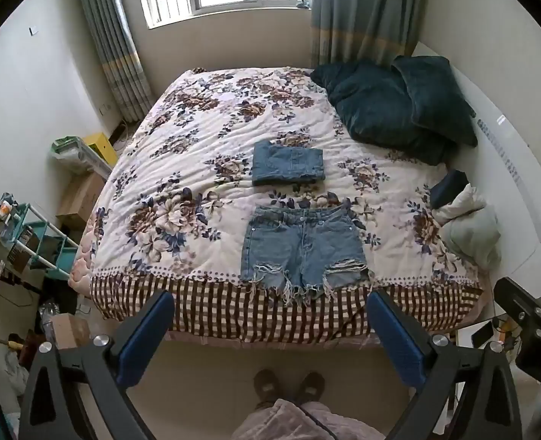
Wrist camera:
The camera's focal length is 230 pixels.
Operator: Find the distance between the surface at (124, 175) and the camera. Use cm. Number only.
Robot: 100.0
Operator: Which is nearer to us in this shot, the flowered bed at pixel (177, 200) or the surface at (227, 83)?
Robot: flowered bed at pixel (177, 200)
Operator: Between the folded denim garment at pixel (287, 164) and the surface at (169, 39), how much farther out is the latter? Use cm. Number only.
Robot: 51.4
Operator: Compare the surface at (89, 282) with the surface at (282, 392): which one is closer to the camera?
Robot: surface at (89, 282)
